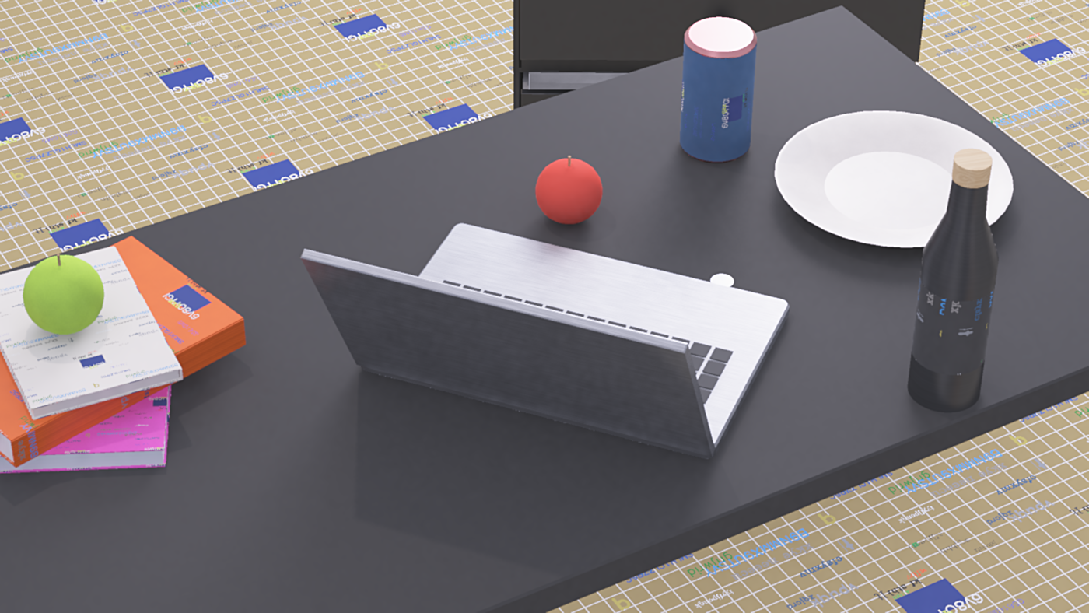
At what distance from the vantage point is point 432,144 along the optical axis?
2.44 m

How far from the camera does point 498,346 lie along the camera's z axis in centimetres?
202.9

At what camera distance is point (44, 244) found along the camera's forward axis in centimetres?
388.7

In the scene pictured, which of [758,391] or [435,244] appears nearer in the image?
[758,391]

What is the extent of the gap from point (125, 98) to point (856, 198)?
2.08m

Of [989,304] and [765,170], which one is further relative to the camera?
[765,170]

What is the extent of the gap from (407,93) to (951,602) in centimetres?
137.7

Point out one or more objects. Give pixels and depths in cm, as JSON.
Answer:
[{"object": "bottle", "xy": [956, 294], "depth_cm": 206.5}, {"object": "can", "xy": [717, 89], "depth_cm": 236.7}]

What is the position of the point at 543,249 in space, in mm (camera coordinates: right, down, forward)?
(-1, -50, 2294)

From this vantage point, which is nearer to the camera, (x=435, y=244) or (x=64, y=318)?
(x=64, y=318)

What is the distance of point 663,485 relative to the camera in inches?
81.40

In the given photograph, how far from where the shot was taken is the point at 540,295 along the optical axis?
2241 mm

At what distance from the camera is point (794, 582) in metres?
3.32

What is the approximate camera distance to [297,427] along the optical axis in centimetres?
212.1

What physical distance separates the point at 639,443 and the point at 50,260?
496mm

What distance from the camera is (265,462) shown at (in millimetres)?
2086

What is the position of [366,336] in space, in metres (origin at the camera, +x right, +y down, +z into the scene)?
(-0.143, 0.024, 2.107)

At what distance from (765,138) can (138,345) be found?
662 mm
